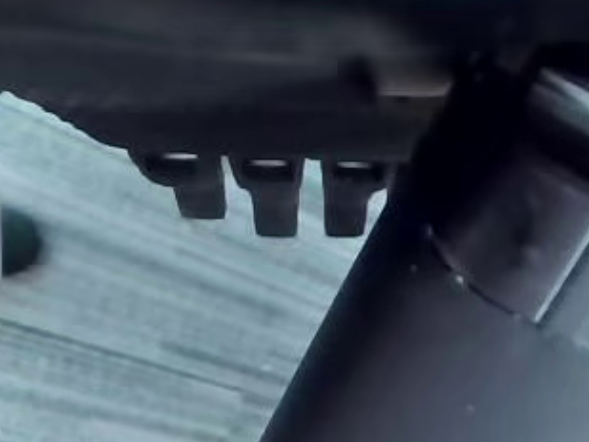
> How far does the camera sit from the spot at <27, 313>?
22.4 in
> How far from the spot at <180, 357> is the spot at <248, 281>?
4.5 in
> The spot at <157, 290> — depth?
24.3 in
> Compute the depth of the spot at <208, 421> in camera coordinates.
24.1 in
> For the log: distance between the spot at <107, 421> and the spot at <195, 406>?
3.5 in
